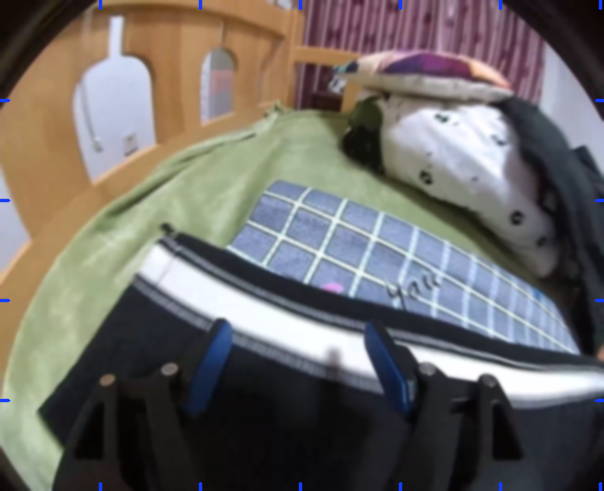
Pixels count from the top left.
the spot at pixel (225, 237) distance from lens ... 0.21 meters
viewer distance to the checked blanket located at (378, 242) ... 0.22 meters
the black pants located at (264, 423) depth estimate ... 0.11 meters
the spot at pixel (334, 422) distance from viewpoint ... 0.11 meters
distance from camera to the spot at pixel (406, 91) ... 0.27 meters
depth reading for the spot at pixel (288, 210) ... 0.23 meters
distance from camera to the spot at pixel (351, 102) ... 0.54 meters
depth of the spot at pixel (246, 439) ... 0.10 meters
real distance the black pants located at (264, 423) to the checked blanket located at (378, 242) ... 0.18 meters
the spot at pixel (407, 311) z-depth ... 0.17 meters
